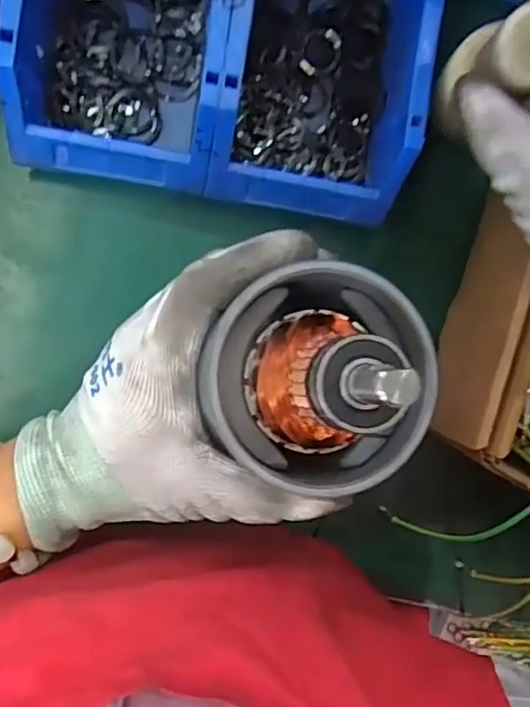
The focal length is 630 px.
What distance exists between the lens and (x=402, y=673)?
0.747ft

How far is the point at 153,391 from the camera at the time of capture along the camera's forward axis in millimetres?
232

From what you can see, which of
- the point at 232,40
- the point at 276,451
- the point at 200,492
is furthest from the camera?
the point at 232,40

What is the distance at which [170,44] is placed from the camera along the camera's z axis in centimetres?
37.7

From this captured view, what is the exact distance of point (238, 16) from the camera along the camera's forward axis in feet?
1.03

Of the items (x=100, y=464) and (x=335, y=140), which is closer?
(x=100, y=464)

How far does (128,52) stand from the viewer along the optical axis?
375 millimetres

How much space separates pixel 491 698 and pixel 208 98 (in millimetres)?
290

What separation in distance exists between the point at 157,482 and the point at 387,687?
4.35 inches

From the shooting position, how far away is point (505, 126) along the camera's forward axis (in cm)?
26.0

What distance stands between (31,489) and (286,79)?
0.907ft

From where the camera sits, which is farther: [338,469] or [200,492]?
[200,492]

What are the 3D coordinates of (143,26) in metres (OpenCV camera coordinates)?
(-0.072, -0.191, 0.375)

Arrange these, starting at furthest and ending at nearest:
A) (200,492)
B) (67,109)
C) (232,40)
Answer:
(67,109)
(232,40)
(200,492)

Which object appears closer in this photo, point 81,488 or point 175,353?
point 175,353

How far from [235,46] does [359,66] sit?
0.10 meters

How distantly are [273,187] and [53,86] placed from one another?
0.456ft

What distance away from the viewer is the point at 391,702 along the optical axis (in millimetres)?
211

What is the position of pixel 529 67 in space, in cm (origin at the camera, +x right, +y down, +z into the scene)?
(10.2, -11.0, 24.8)

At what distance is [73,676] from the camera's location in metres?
0.18

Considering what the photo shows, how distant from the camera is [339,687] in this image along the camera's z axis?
20.5 centimetres

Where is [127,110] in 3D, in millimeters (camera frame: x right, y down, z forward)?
(-82, -144, 377)

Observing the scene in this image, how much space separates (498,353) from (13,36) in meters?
0.28
